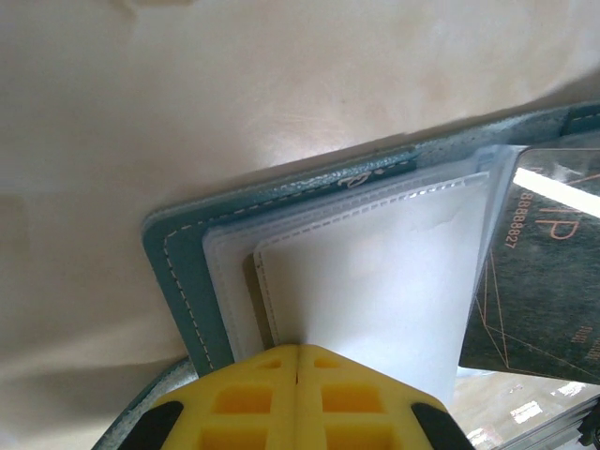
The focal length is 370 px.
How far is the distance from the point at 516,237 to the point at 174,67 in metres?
0.09

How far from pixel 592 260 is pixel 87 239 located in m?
0.12

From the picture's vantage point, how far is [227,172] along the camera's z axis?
2.70 inches

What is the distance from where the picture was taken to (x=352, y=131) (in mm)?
74

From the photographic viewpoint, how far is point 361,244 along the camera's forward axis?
0.08 m

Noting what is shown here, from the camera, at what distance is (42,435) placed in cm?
8.7

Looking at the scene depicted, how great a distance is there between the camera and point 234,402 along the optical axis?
72 mm

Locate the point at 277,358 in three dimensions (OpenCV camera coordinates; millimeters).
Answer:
(-4, 29, 82)

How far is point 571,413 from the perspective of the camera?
26.5cm

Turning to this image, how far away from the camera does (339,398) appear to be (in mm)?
73

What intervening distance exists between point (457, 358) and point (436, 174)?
0.255 ft

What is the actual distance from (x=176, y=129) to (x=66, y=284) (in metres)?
0.04

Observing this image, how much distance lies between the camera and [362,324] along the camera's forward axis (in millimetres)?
98

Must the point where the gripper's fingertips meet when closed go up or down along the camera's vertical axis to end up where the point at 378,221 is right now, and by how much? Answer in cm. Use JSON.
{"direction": "up", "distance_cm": 3.6}

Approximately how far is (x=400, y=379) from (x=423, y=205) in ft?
0.22

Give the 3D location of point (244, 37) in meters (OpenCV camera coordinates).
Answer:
(-0.008, -0.030, 0.058)

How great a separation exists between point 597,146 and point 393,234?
0.172ft

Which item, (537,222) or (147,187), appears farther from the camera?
(537,222)

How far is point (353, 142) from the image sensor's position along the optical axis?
7.5cm

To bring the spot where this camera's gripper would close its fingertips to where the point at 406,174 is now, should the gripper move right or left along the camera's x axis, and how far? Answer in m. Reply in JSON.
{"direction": "right", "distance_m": 0.024}

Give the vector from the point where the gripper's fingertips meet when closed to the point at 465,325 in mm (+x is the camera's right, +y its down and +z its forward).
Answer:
(54, -3, 24)

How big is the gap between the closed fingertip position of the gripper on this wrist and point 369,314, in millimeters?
23

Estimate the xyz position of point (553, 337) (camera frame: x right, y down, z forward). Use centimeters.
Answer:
(8.0, 3.4, 11.3)

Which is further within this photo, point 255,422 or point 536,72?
point 536,72
